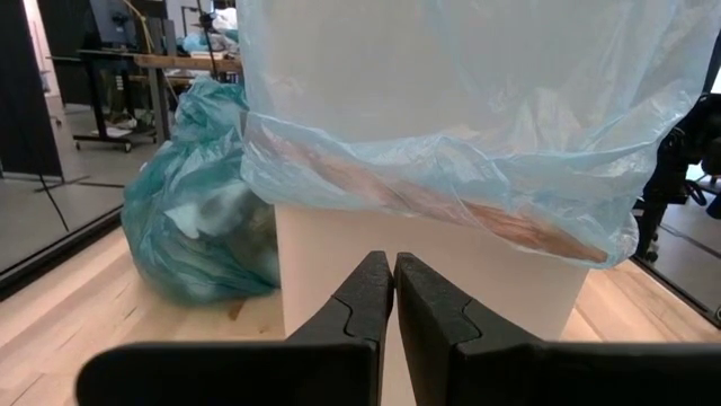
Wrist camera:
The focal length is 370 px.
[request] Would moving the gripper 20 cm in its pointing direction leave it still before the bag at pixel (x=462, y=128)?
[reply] No
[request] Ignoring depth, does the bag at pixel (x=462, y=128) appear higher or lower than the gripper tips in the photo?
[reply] Higher
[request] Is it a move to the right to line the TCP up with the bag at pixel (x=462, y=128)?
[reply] Yes
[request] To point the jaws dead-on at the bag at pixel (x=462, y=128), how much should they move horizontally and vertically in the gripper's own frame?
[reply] Right by 3.4 cm, up by 3.3 cm
